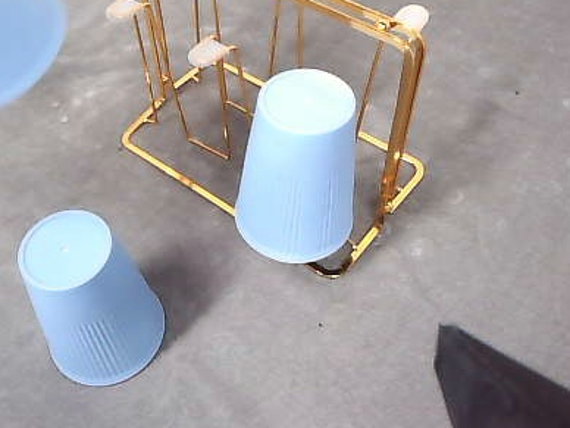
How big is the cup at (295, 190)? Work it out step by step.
Physical size ~ 12.3 cm
Edge pixels: (291, 262), (302, 70)
Size in the image = sqrt((302 - 291)**2 + (262 - 70)**2) = 192 px
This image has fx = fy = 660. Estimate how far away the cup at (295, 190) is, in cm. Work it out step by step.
Distance from the camera = focal length * physical size / size in the image = 660 * 12.3 / 192 = 42.3 cm
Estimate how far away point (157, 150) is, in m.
0.569
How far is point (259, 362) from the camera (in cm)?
44.3
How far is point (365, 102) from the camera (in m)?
0.520
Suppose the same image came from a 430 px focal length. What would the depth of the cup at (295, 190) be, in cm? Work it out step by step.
Distance from the camera = focal length * physical size / size in the image = 430 * 12.3 / 192 = 27.5 cm
